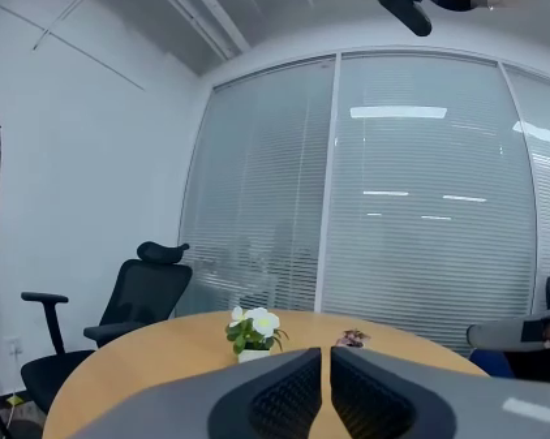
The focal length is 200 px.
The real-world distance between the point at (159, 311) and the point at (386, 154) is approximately 140.6 centimeters.
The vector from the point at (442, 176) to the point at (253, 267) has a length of 112.3 centimeters.
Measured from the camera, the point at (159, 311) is 90.4 centimeters away.
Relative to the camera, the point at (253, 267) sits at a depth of 112.3 centimeters.
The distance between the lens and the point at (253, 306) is 107.8 centimeters.
